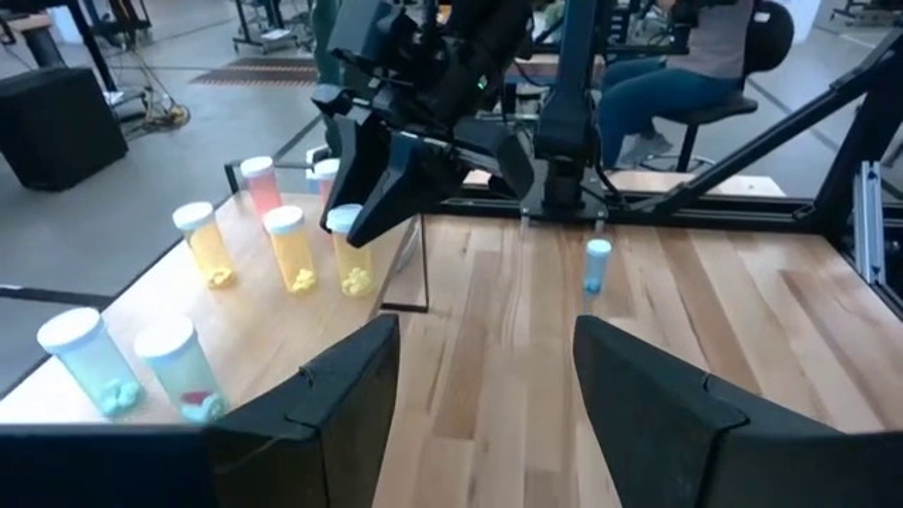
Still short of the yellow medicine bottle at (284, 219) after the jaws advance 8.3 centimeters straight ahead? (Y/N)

Y.

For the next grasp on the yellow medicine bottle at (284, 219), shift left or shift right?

Left.

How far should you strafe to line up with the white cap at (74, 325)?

8.0 inches to the left.

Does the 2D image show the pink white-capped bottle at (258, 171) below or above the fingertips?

Above.

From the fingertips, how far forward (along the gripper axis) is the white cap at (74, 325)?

Approximately 4.2 inches.

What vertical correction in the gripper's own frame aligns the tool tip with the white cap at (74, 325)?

2.2 inches down.

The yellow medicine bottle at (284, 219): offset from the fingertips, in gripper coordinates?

5.0 inches to the left / 1.0 inches down / 8.0 inches forward.

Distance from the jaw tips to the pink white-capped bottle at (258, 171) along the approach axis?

Approximately 11.2 inches.

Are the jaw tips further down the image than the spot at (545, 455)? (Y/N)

N.

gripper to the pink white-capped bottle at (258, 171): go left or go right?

Left.

